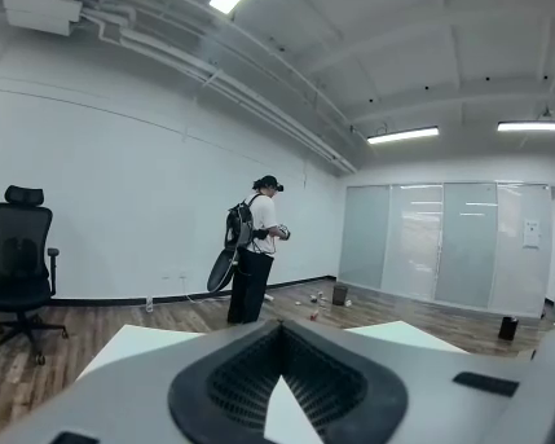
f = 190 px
how far away is the point at (225, 300) from the camera in this shot
Give it in m.
=> 2.59
depth check: the point at (241, 95) vs the point at (258, 245), which is farther
=> point at (241, 95)
The point at (423, 339) is how far from the camera, in m?
=> 0.50
From this vantage point, how far off is the standing person at (256, 269), in m?
=> 1.72
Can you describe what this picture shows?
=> A wide-angle view of a room with white walls and a wood-look floor, where a person wearing a backpack and a cap stands near some small items scattered on the floor.
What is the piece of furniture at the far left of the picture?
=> It is a black office chair with a headrest.
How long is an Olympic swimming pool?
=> An Olympic swimming pool is 50 meters long.
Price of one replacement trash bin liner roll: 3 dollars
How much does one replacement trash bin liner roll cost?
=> It costs 3 dollars.
